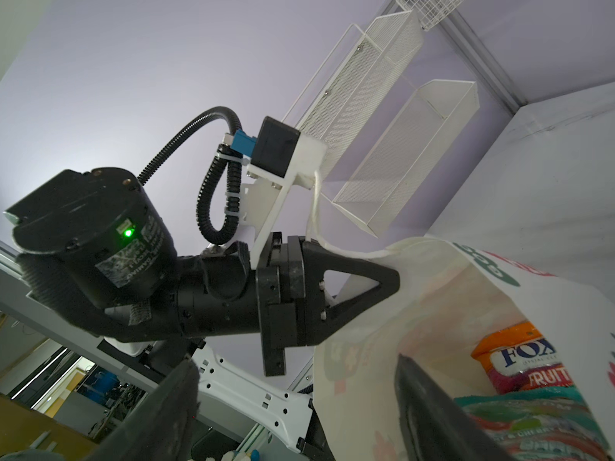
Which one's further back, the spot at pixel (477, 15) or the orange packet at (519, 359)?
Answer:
The spot at pixel (477, 15), I'd say.
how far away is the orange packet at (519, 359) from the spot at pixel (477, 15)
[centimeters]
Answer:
Around 66.1 cm, point to point.
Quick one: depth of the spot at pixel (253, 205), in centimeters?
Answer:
Close to 17.6 cm.
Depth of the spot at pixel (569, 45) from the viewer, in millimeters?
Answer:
Its depth is about 522 mm.
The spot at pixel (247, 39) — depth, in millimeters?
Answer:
Close to 546 mm.
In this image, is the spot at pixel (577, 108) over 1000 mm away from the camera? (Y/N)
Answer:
N
